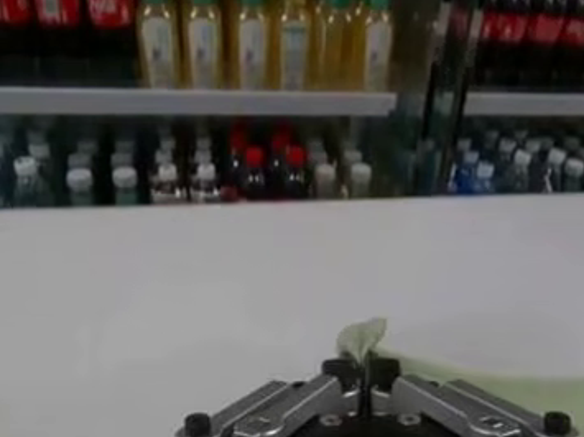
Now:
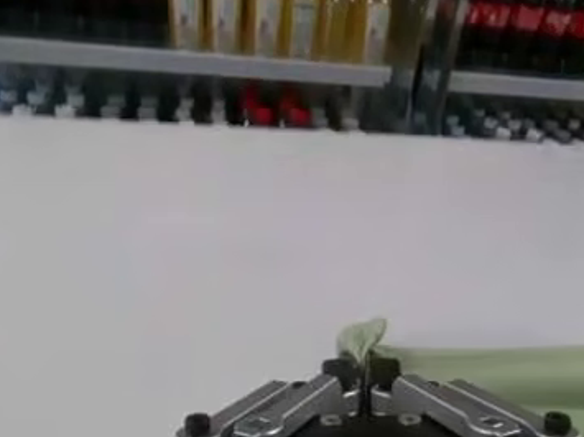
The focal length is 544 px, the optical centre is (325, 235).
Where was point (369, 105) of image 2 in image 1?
[372, 134]
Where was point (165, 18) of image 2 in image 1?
[135, 54]
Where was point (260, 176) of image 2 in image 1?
[254, 283]
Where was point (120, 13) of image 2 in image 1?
[83, 51]
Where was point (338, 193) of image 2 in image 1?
[363, 302]
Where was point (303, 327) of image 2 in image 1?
out of view
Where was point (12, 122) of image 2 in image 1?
out of view
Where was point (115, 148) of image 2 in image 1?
[51, 254]
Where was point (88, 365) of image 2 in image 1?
out of view
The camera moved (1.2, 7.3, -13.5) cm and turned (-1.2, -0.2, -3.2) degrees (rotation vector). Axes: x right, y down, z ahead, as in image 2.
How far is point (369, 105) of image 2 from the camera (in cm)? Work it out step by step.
In image 1: (372, 134)
Lens distortion: small
Without the rotation = (372, 134) rotated by (1.2, 0.2, 3.2) degrees = (380, 125)
Shift in y = 125 − 105 = 20 px
Pixels from centre = 125 − 235 = -110 px
Depth = (focal length × move down − pixels from centre × move ahead) ÷ shift = (544 × 7.3 − (-110) × (-13.5)) ÷ 20 = (3971.2 − 1485) ÷ 20 = 2486.2 ÷ 20 = 124.3 cm
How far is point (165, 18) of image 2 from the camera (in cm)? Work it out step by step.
In image 1: (135, 54)
Lens distortion: small
Without the rotation = (135, 54) rotated by (1.2, 0.2, 3.2) degrees = (147, 31)
Shift in x = 147 − 165 = -18 px
Pixels from centre = 147 − 325 = -178 px
Depth = (focal length × move right − pixels from centre × move ahead) ÷ shift = (544 × 1.2 − (-178) × (-13.5)) ÷ (-18) = (652.8 − 2403) ÷ (-18) = -1750.2 ÷ (-18) = 97.2 cm
